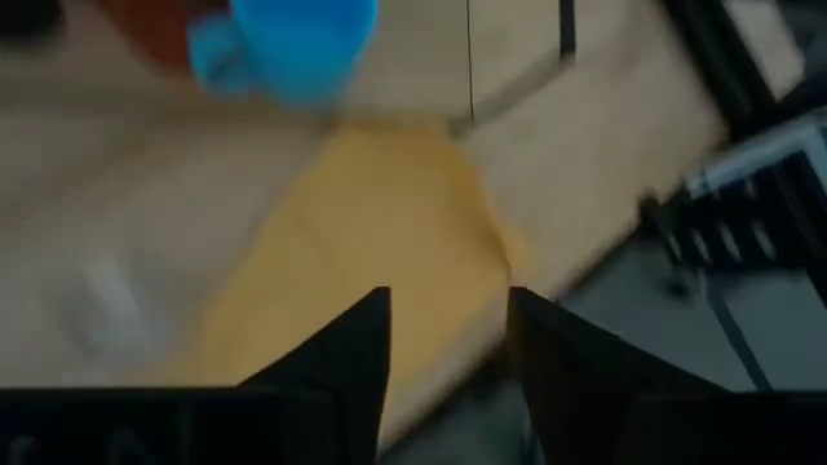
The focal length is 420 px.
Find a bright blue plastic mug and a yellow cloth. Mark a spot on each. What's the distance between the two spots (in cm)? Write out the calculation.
Bright blue plastic mug: at (282, 47), depth ≈ 24.2 cm
Yellow cloth: at (383, 221), depth ≈ 37.6 cm
Gap across the image ≈ 10.8 cm
Depth gap = 37.6 − 24.2 = 13.4 cm
Distance = √(gap across the image² + depth gap²) = √(10.8² + 13.4²) = 17.2 cm
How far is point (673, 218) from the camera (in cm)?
50.0
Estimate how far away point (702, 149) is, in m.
0.53
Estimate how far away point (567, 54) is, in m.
0.25
